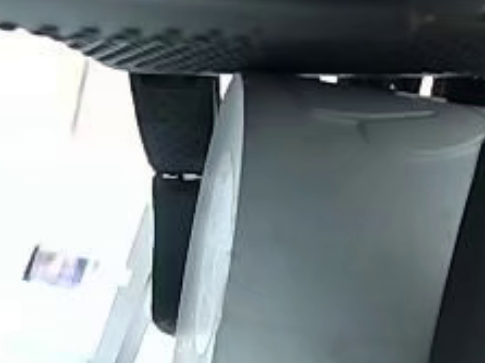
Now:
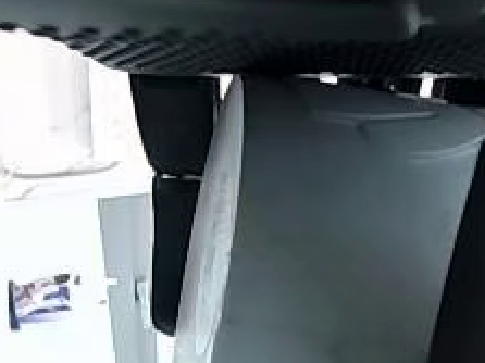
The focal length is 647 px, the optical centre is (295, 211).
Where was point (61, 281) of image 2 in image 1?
[80, 265]
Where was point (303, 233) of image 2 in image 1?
moved
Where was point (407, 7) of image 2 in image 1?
on the gripper
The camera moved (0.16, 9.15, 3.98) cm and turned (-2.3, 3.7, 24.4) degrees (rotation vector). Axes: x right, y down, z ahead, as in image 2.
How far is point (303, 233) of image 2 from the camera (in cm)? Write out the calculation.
In image 1: it moved, so can't triangulate
Estimated depth ≈ 7.8 cm
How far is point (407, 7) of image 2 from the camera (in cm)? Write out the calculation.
In image 1: it moves with the camera, so can't triangulate
Estimated depth ≈ 5.5 cm
